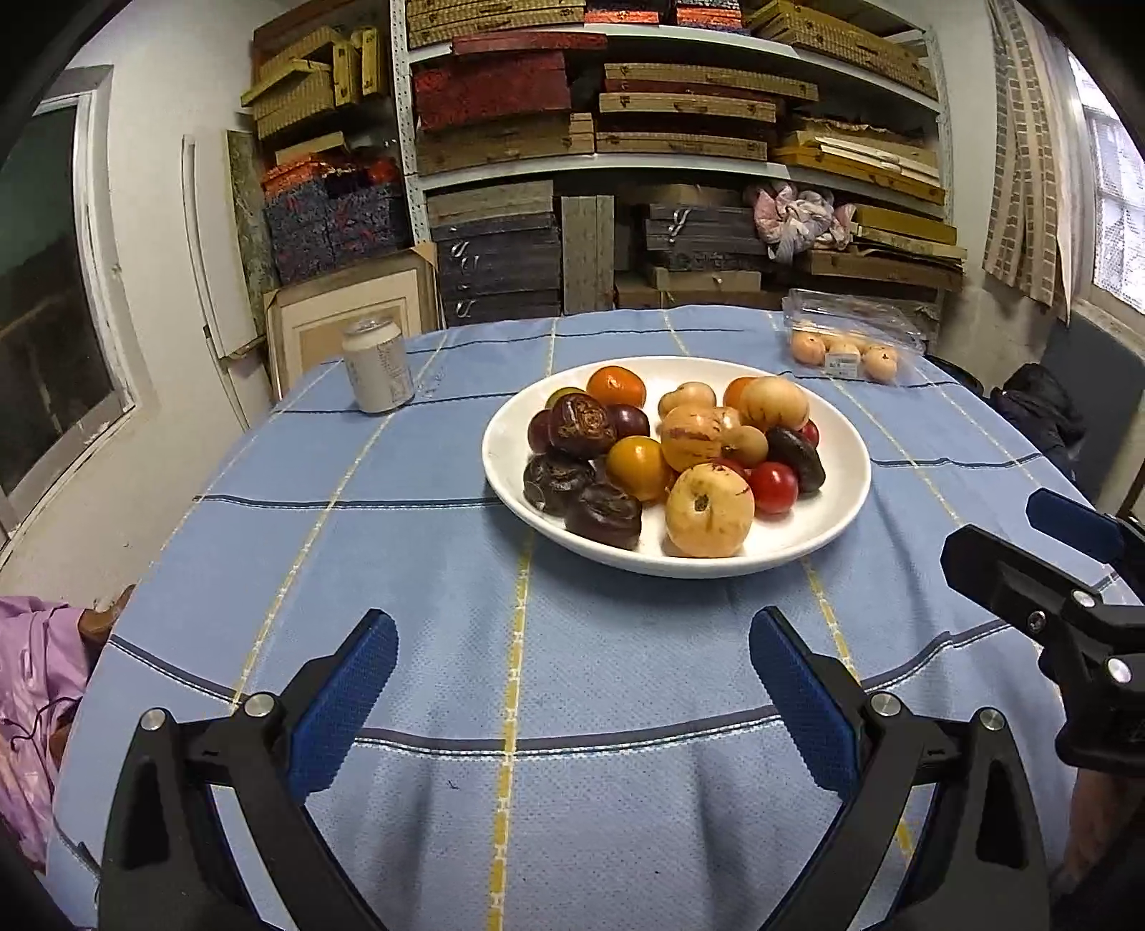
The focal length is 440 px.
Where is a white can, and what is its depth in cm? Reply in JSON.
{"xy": [371, 344], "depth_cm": 37.4}
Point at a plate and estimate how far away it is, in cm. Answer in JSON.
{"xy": [816, 518], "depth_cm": 23.3}
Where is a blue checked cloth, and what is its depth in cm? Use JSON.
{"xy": [665, 803], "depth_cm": 13.4}
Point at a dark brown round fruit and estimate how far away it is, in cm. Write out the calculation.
Pixel: (582, 431)
Endpoints: (582, 394), (582, 459)
Apparent size = 459 − 394 = 65 px
True size ≈ 4.0 cm
Distance from the camera = focal length × true size / apparent size = 440 × 4.0 / 65 = 27.1 cm
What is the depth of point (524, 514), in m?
0.22
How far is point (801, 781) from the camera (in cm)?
13.0
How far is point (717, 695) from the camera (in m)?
0.17
